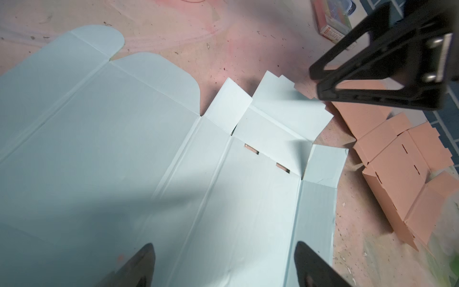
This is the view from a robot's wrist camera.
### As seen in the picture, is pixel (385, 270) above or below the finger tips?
below

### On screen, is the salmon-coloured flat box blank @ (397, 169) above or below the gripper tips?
above

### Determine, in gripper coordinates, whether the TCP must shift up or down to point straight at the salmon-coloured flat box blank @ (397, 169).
down

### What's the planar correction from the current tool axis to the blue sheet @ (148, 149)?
left: 6.8 cm, up: 2.6 cm

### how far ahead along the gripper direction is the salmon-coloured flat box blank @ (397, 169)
19.8 cm

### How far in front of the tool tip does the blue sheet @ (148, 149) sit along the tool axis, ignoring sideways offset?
7.7 cm

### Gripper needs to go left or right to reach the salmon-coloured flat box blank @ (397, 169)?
right

